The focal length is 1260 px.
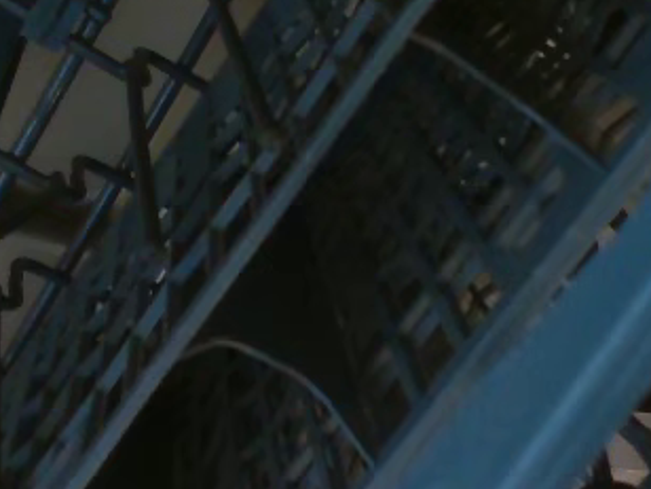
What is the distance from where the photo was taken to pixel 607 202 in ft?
0.631

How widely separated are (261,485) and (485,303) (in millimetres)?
65

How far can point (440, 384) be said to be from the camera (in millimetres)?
203

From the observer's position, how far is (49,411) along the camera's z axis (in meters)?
0.264

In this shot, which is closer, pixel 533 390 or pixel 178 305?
pixel 533 390

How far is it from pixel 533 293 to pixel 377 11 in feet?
0.167

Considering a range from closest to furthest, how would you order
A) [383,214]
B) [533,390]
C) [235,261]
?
[533,390], [235,261], [383,214]

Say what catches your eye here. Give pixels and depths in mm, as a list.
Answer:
- cutlery basket [605, 261]: 117 mm

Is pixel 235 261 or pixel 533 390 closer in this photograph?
pixel 533 390

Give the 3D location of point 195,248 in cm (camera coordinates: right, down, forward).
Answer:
(-2.3, 0.1, 22.3)

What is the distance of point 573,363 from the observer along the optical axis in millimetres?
112

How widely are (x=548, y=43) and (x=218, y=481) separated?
0.113m

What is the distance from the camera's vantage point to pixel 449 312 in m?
0.216

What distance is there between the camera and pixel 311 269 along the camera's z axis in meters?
0.278

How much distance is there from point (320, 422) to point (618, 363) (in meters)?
0.134

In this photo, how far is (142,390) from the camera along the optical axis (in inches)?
7.72

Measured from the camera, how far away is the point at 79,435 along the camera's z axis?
0.220m

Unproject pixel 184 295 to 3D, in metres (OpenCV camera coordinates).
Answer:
(-0.023, 0.008, 0.211)
